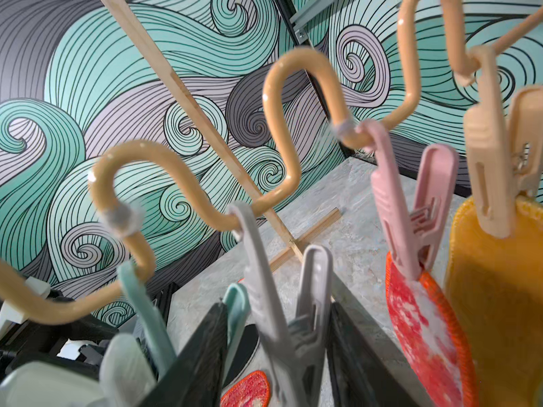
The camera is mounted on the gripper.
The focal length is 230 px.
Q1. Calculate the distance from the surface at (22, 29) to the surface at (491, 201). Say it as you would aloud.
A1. eighty-five centimetres

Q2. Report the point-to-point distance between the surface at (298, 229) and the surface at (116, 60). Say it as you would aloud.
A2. sixty-one centimetres

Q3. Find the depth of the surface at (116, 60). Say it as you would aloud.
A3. fifty-six centimetres

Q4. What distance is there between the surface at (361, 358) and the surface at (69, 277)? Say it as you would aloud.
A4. ninety-two centimetres

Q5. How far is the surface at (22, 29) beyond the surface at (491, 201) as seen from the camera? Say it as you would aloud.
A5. thirty-eight centimetres

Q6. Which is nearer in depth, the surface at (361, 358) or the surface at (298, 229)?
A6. the surface at (361, 358)

